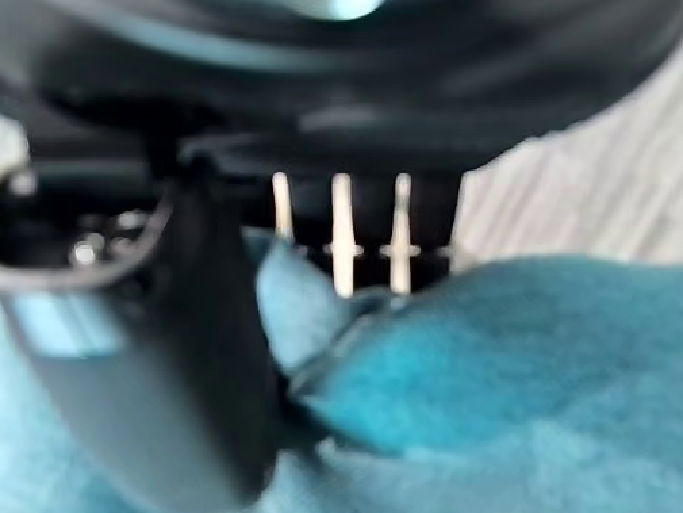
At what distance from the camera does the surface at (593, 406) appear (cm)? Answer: 8.5 centimeters
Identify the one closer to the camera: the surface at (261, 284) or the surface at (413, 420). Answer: the surface at (413, 420)
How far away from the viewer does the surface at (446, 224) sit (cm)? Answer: 12.8 centimeters
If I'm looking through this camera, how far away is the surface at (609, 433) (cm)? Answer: 8.3 centimeters
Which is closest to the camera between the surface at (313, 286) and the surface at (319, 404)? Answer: the surface at (319, 404)
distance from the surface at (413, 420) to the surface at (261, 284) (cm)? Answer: 5.7 centimeters
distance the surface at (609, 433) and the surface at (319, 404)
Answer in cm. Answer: 6.3 centimeters
